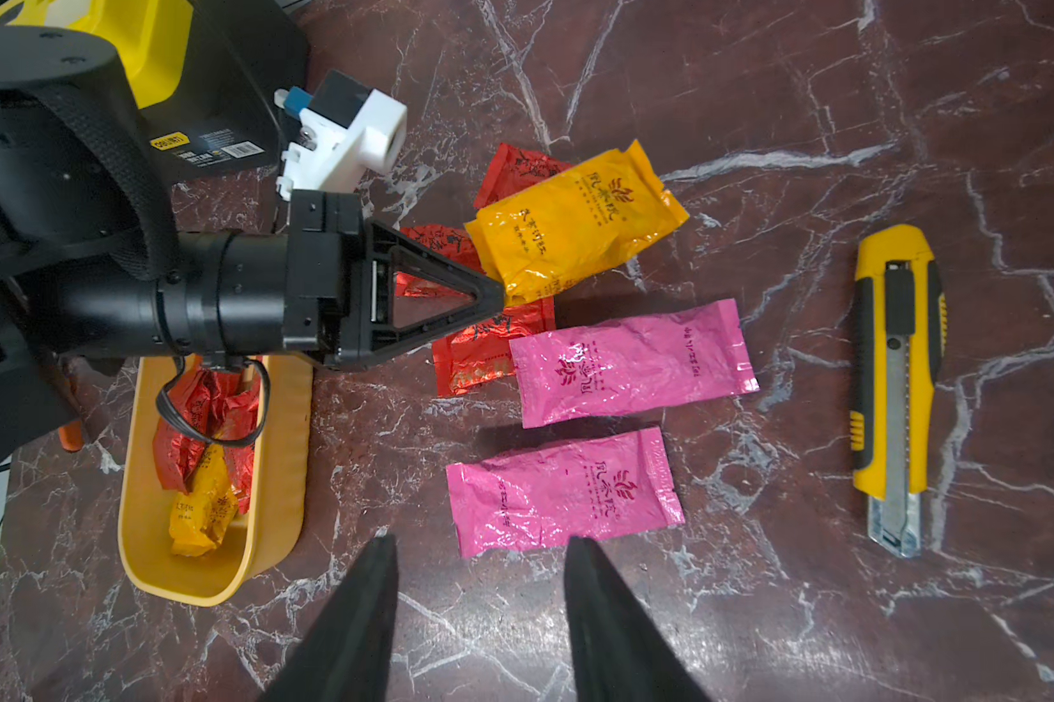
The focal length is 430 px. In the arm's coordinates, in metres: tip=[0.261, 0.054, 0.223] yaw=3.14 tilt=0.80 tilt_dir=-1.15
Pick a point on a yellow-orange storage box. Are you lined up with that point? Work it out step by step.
Yellow-orange storage box: at (279, 461)
Spot straight below the gripper: (600, 477)
Error right in the image: about -0.255 m
Error up in the image: about 0.002 m
Image right, in the arm's axes = (cos(yaw), sin(yaw)) = (cos(3.14), sin(3.14)) = (-1.000, 0.002)
Image up, in the arm's axes = (-sin(yaw), cos(yaw)) = (-0.002, -1.000)
Move = error right * image right + error up * image up = -0.255 * (-1.000, 0.002) + 0.002 * (-0.002, -1.000) = (0.255, -0.003) m
Target = tip + move = (0.261, 0.054) + (0.255, -0.003) = (0.516, 0.051) m
Length of the move = sqrt(0.255^2 + (-0.003)^2) = 0.255 m
Lined up (within 0.02 m)? 0.255 >= 0.02, so no
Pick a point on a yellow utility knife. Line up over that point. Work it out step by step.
Yellow utility knife: at (893, 386)
Spot straight below the gripper: (600, 477)
Error right in the image: about 0.151 m
Error up in the image: about 0.047 m
Image right, in the arm's axes = (cos(yaw), sin(yaw)) = (cos(3.14), sin(3.14)) = (-1.000, 0.002)
Image up, in the arm's axes = (-sin(yaw), cos(yaw)) = (-0.002, -1.000)
Move = error right * image right + error up * image up = 0.151 * (-1.000, 0.002) + 0.047 * (-0.002, -1.000) = (-0.151, -0.047) m
Target = tip + move = (0.261, 0.054) + (-0.151, -0.047) = (0.110, 0.007) m
Length of the move = sqrt((-0.151)^2 + (-0.047)^2) = 0.158 m
Lined up already (within 0.02 m)? 0.158 >= 0.02, so no
